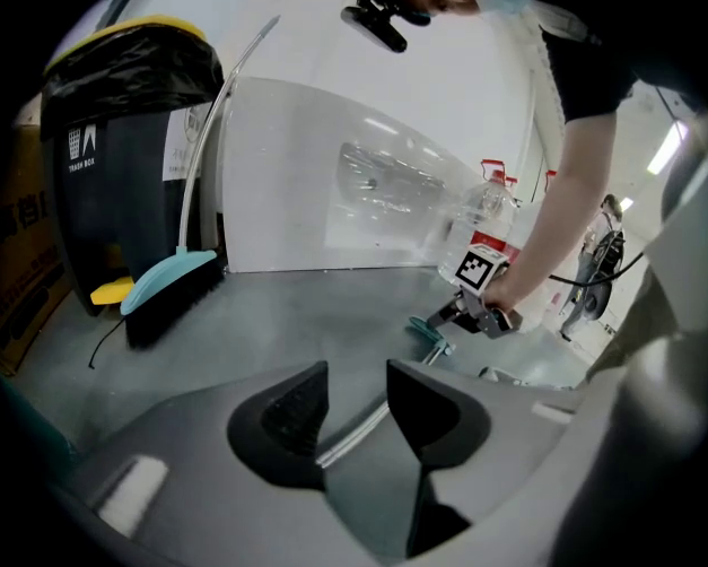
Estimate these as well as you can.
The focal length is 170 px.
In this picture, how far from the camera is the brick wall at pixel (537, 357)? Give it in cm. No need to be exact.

This photo doesn't show any brick wall.

The spot at (403, 233): less than 30 centimetres from camera?

nope

Depth to the spot at (389, 185), please. Give it in cm. No need to be exact.

48 centimetres or so.

